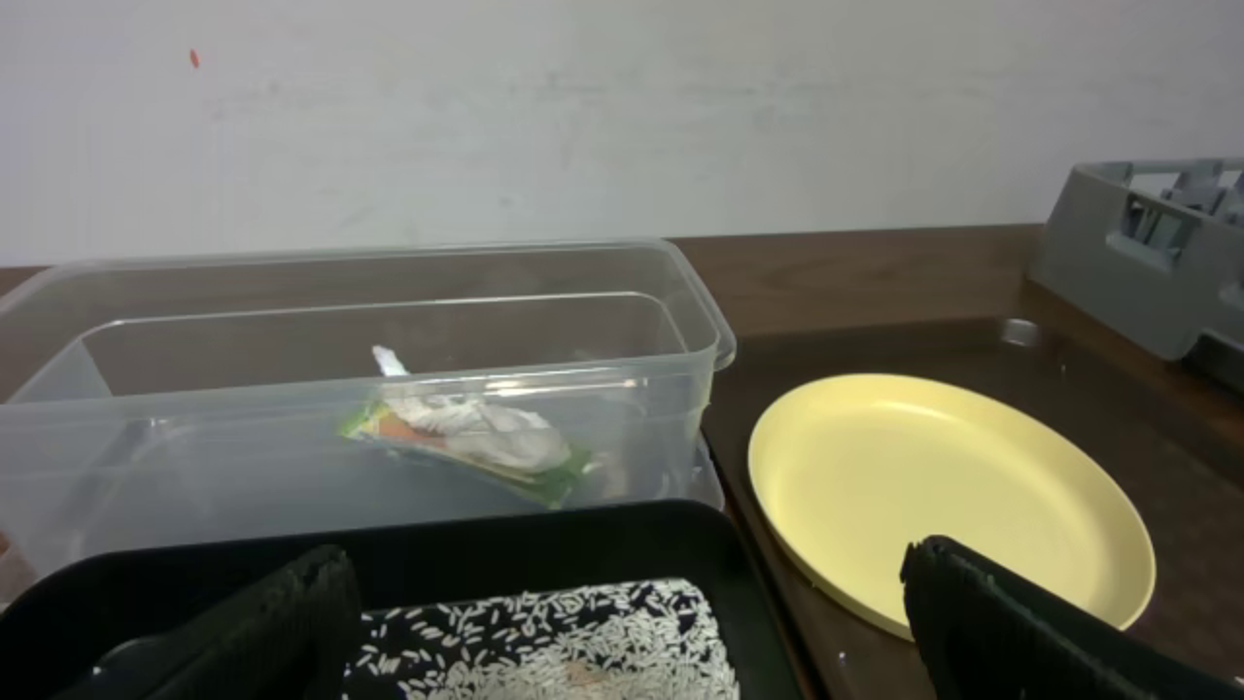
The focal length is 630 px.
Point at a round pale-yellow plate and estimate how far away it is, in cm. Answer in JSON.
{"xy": [897, 459], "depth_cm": 35.2}
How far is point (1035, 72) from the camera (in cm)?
60.8
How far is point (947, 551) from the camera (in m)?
0.083
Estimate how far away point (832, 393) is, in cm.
38.1
